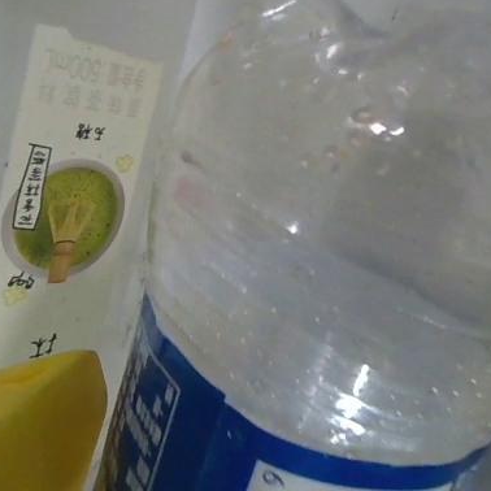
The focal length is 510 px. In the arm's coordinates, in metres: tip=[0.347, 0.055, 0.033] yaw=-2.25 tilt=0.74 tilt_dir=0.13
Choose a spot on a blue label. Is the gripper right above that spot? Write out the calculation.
Blue label: at (200, 431)
Spot straight below the gripper: (322, 380)
Offset right in the image ≈ -0.004 m
Offset up in the image ≈ -0.001 m
Image right, in the arm's axes = (cos(yaw), sin(yaw)) = (cos(-2.25), sin(-2.25)) = (-0.628, -0.778)
Image up, in the arm's axes = (-sin(yaw), cos(yaw)) = (0.778, -0.628)
Move = offset right * image right + offset up * image up = -0.004 * (-0.628, -0.778) + (-0.001) * (0.778, -0.628) = (0.002, 0.004) m
Target = tip + move = (0.347, 0.055) + (0.002, 0.004) = (0.349, 0.059) m
Length of the move = sqrt(0.002^2 + 0.004^2) = 0.004 m
Lined up (within 0.02 m)? 0.004 < 0.02, so yes
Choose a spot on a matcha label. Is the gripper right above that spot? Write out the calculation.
Matcha label: at (60, 205)
Spot straight below the gripper: (322, 380)
Offset right in the image ≈ -0.062 m
Offset up in the image ≈ 0.032 m
Image right, in the arm's axes = (cos(yaw), sin(yaw)) = (cos(-2.25), sin(-2.25)) = (-0.628, -0.778)
Image up, in the arm's axes = (-sin(yaw), cos(yaw)) = (0.778, -0.628)
Move = offset right * image right + offset up * image up = -0.062 * (-0.628, -0.778) + 0.032 * (0.778, -0.628) = (0.064, 0.028) m
Target = tip + move = (0.347, 0.055) + (0.064, 0.028) = (0.411, 0.083) m
Length of the move = sqrt(0.064^2 + 0.028^2) = 0.070 m
Lined up (within 0.02 m)? 0.070 >= 0.02, so no
